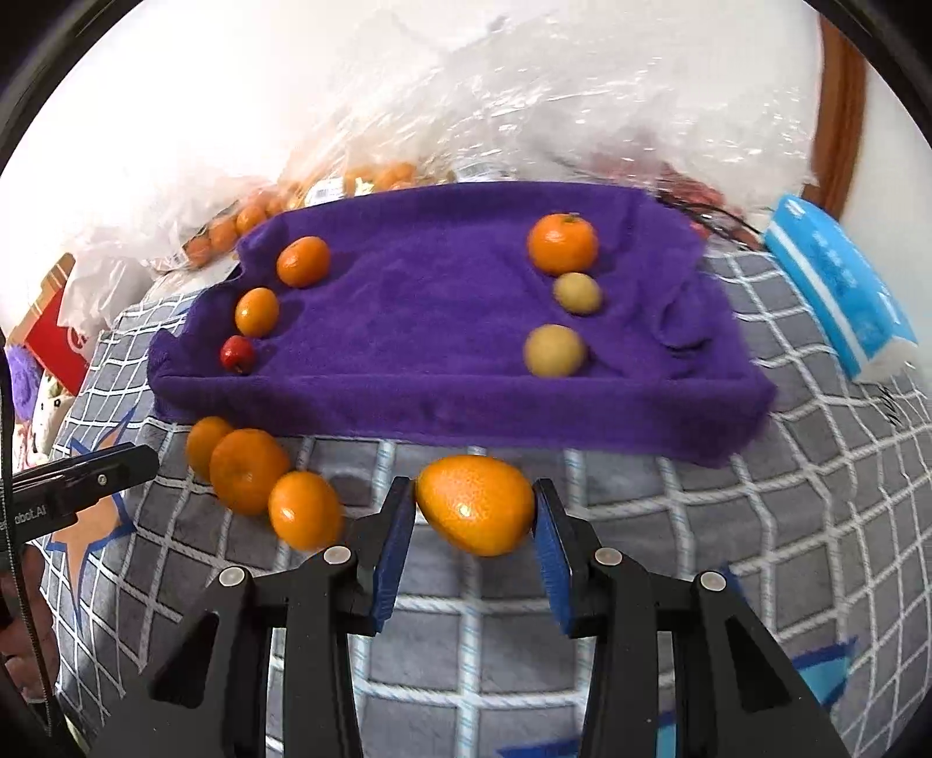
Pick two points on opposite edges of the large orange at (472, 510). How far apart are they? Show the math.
Real size ≈ 3.0 cm
Edge pixels: (464, 551), (483, 455)
Size in pixels = √((483 - 464)² + (551 - 455)²) = 98 px
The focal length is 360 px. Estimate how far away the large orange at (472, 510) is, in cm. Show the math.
Depth = focal length × real size / size in pixels = 360 × 3.0 / 98 = 11.0 cm
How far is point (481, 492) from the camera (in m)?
0.10
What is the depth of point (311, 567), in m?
0.07
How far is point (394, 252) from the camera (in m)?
0.26
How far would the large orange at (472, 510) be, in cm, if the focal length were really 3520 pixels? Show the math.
Depth = focal length × real size / size in pixels = 3520 × 3.0 / 98 = 107.8 cm
